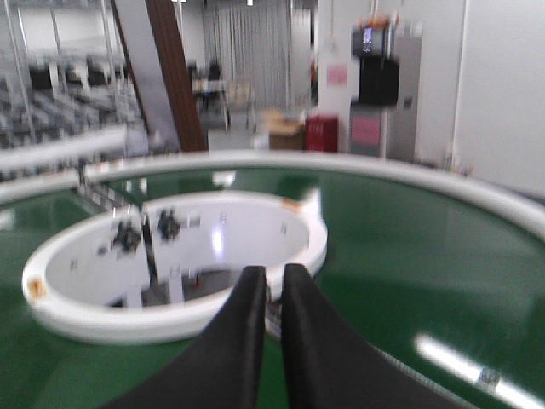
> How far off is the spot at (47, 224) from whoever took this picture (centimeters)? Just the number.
116.3
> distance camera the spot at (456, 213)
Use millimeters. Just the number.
1130
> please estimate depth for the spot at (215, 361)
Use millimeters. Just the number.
95
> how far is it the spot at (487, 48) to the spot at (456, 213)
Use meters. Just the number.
2.538
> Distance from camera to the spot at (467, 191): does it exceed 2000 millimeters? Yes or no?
no
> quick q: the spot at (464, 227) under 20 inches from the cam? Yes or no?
no
